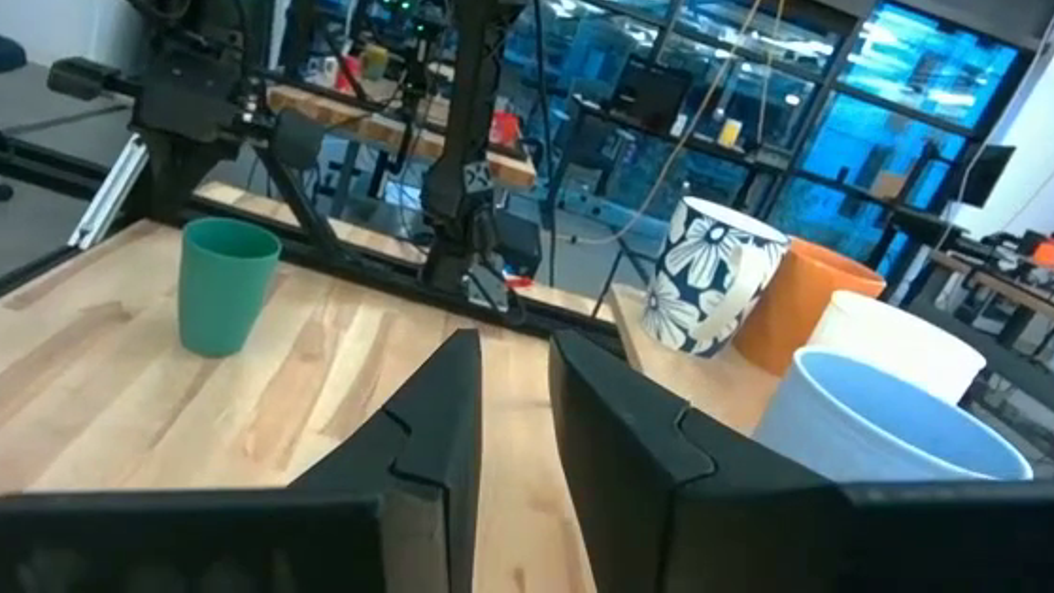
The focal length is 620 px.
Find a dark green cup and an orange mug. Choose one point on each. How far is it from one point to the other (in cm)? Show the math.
Dark green cup: at (223, 312), depth: about 50.0 cm
Orange mug: at (816, 272), depth: about 45.4 cm
Gap across the image: about 46.0 cm
Depth gap = 50.0 - 45.4 = 4.6 cm
Distance = sqrt(gap across the image^2 + depth gap^2) = sqrt(46.0^2 + 4.6^2) = 46.2 cm
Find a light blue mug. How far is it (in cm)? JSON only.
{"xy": [854, 422], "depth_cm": 21.9}
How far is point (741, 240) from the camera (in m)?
0.42
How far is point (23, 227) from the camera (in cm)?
212.6
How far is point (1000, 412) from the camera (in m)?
3.15
